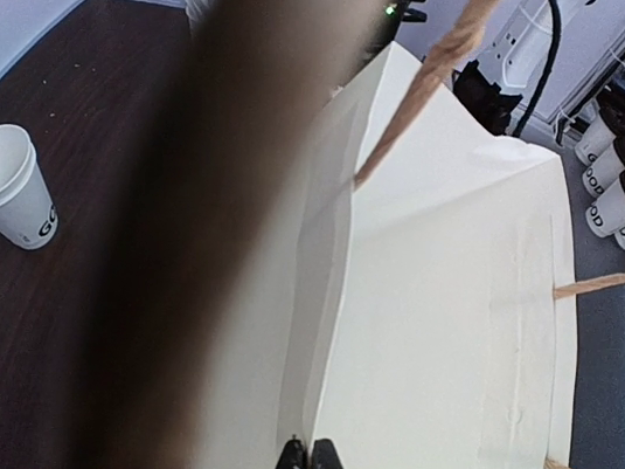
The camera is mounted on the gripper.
Give the 3D distance separating the point at (x=14, y=254) and the point at (x=172, y=190).
a. 30.4 cm b. 20.4 cm
Answer:
b
Give the range difference of the point at (x=462, y=85) relative to the point at (x=35, y=185).
a. 16.9 cm b. 3.6 cm c. 1.7 cm d. 7.8 cm
Answer:
a
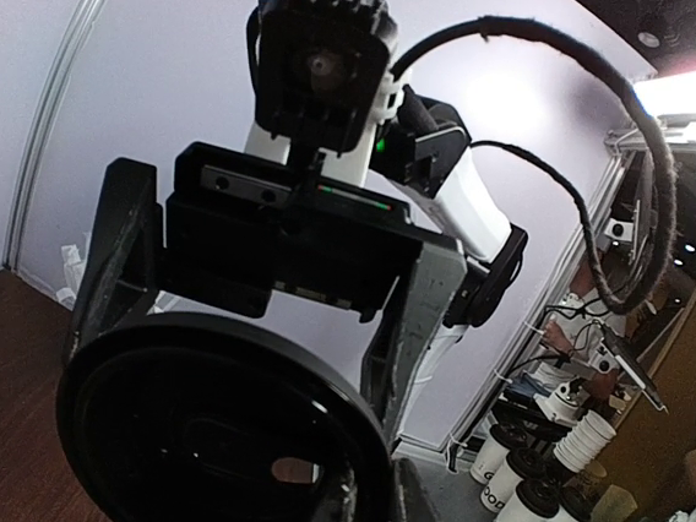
Give the 3D distance separating the point at (x=414, y=119) and the point at (x=537, y=217).
a. 53.2 cm b. 26.3 cm c. 13.0 cm
Answer:
a
Give the range difference of the point at (x=537, y=217) relative to the point at (x=261, y=378).
a. 19.1 cm b. 34.0 cm c. 60.6 cm d. 107.9 cm
Answer:
c
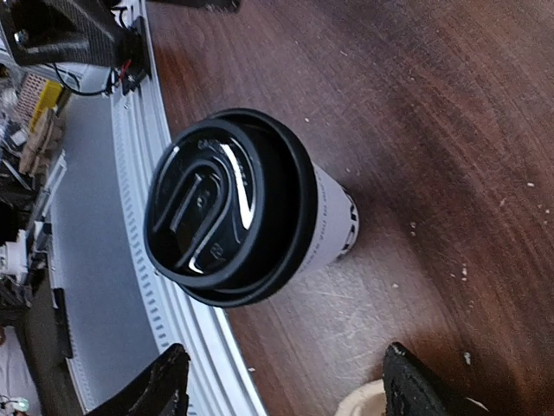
Give the 3D distance separating the point at (x=96, y=269) and the point at (x=241, y=133).
a. 5.7 cm b. 11.3 cm c. 43.6 cm d. 22.1 cm
Answer:
c
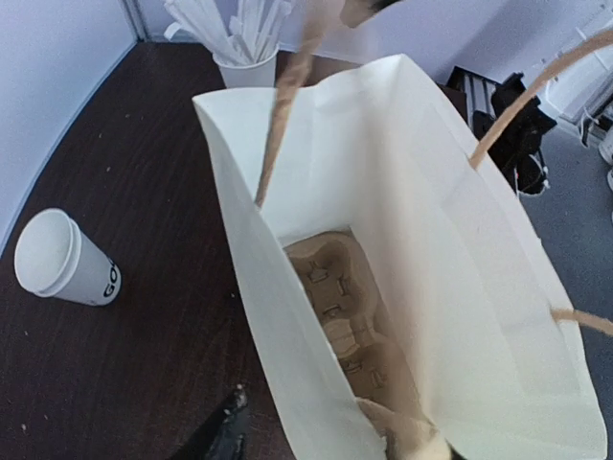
Give the 3D distance separating the point at (x=92, y=29) and the point at (x=195, y=401).
a. 45.4 cm b. 69.4 cm
Answer:
b
